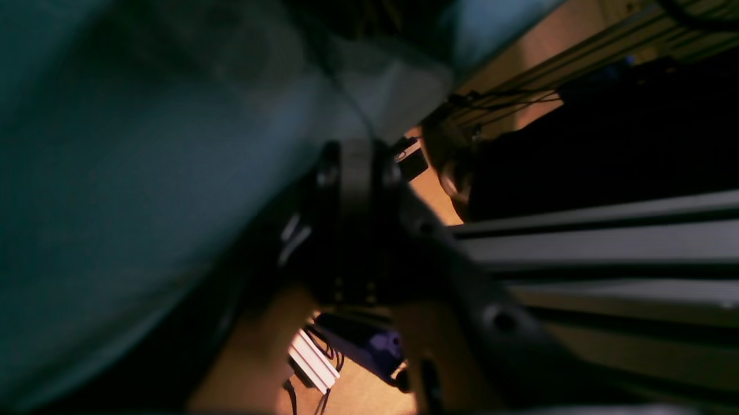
<question>Which is the closer of the two, the point at (561, 384) or the point at (253, 124)? Tell me briefly.</question>
<answer>The point at (561, 384) is nearer.</answer>
<question>If I'm looking through this camera, how far away is the point at (169, 38)? Measure in mm. Tell me briefly.</question>
<answer>The point at (169, 38) sits about 207 millimeters away.</answer>
<question>how far away is the point at (341, 200) from the camera in this shot
Measure in mm. Tell me briefly.</question>
<answer>Around 95 millimeters.</answer>
<question>Give me the direct distance from the point at (513, 109) to the point at (117, 16). Measure in mm. Tell me briefly.</question>
<answer>My estimate is 1012 millimeters.</answer>
<question>Let me check the distance from the point at (298, 401) to the point at (169, 38). Measure in mm. Tell me briefly.</question>
<answer>~958 millimeters</answer>
